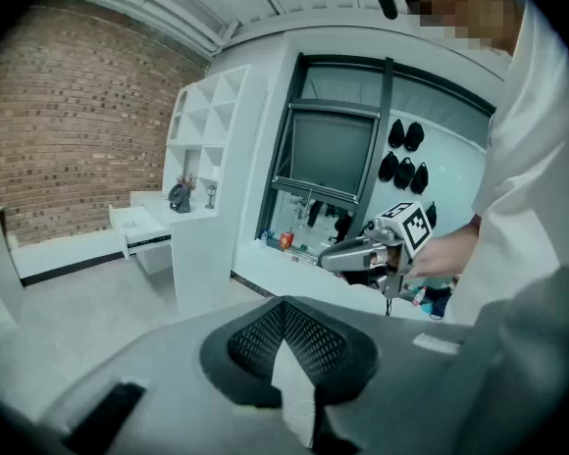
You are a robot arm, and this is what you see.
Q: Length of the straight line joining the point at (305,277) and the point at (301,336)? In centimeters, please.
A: 123.9cm
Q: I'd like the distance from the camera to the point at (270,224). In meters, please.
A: 1.682m
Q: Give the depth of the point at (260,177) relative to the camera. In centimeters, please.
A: 135.2cm
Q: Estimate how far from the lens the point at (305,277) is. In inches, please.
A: 49.7in
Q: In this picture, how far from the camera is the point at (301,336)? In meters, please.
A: 0.089m
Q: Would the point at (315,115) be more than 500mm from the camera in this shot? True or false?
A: true
